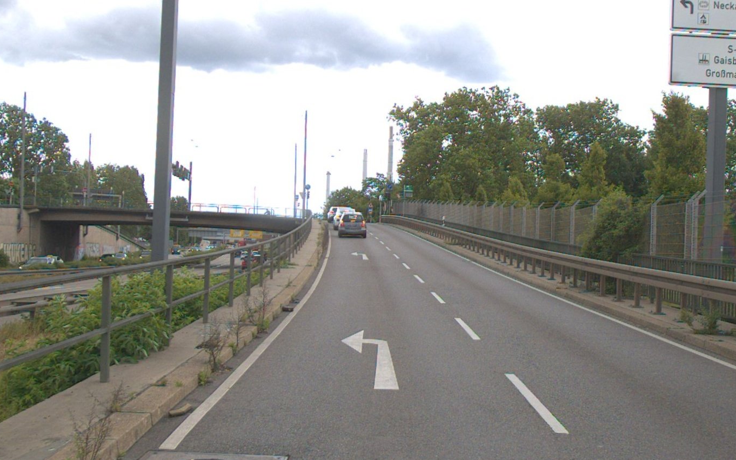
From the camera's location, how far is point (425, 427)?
23.3 feet

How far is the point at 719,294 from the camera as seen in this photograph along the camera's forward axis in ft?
43.7

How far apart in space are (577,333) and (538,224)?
18591mm

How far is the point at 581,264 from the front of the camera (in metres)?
22.2

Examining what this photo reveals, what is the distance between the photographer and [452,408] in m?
7.93

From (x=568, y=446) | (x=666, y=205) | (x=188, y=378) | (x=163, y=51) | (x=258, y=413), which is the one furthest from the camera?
(x=666, y=205)

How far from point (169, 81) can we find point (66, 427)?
11.7 m

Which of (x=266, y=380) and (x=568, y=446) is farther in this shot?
(x=266, y=380)

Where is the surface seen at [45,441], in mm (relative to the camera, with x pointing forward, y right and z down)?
(6030, -2184, 1368)

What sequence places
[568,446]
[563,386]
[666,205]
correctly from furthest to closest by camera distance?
1. [666,205]
2. [563,386]
3. [568,446]

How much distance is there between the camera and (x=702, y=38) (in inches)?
678

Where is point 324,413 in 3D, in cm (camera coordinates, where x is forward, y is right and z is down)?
(759, -38, 152)

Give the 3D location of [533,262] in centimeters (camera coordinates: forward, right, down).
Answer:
(3309, 632, 121)

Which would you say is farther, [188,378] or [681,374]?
[681,374]

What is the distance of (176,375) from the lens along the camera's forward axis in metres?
8.71

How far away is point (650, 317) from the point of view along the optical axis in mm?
15742

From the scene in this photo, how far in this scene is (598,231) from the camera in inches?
889

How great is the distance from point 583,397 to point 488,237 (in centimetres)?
2871

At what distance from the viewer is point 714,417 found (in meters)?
7.68

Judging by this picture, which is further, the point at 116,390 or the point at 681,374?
the point at 681,374

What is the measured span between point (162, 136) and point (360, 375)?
30.1 ft

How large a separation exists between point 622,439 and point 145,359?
5238 millimetres

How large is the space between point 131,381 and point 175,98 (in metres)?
10.0
